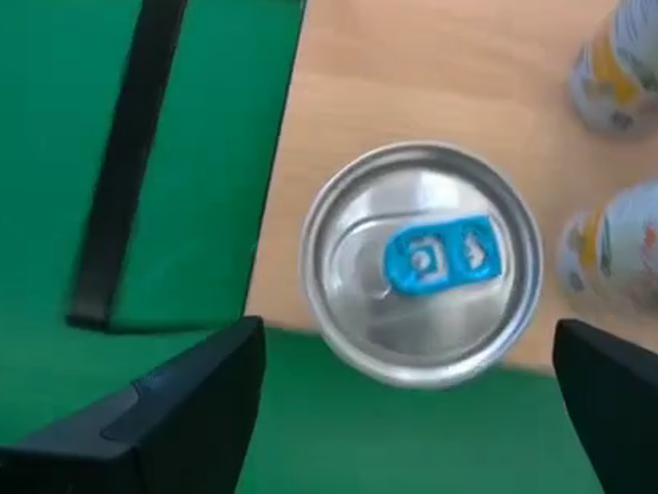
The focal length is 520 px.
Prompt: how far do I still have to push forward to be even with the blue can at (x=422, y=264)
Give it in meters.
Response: 0.089 meters ahead.

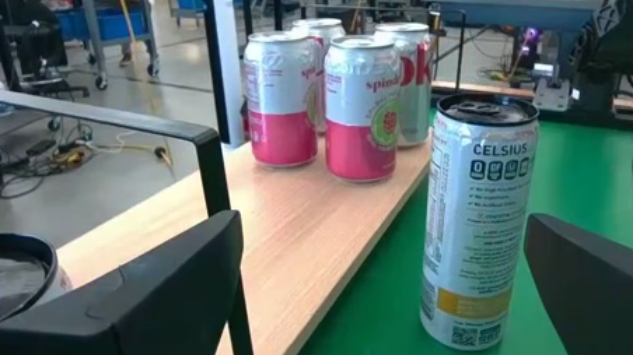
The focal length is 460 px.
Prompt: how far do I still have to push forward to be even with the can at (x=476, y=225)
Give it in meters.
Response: 0.118 meters ahead.

